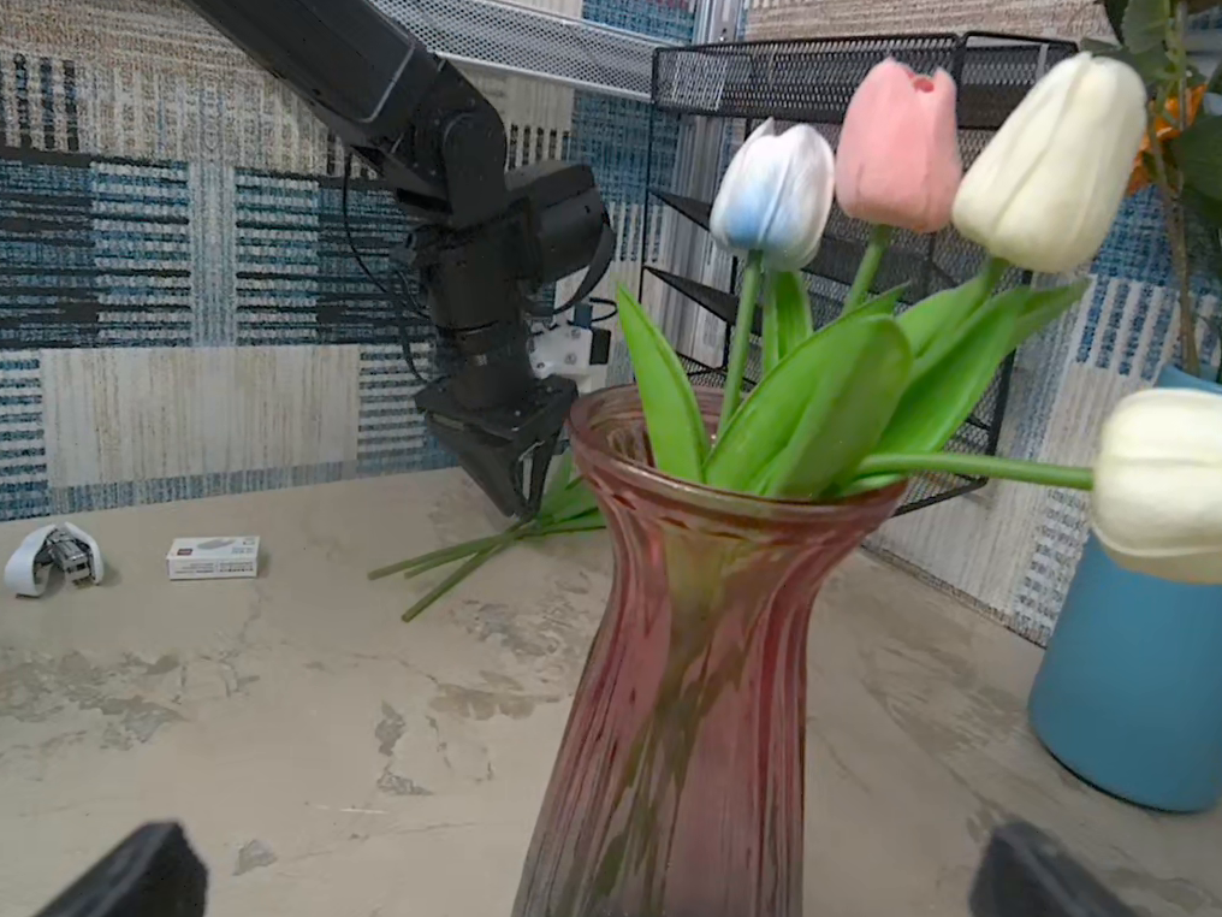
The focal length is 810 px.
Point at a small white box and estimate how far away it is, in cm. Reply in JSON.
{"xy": [203, 554], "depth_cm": 56.3}
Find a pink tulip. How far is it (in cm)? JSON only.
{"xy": [901, 158], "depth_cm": 23.0}
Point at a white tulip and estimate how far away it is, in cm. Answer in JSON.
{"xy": [1221, 498], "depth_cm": 15.4}
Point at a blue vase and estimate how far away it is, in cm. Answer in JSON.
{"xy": [1157, 649], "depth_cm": 41.9}
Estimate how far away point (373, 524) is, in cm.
65.5
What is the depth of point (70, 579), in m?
0.53
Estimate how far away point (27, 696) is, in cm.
43.0
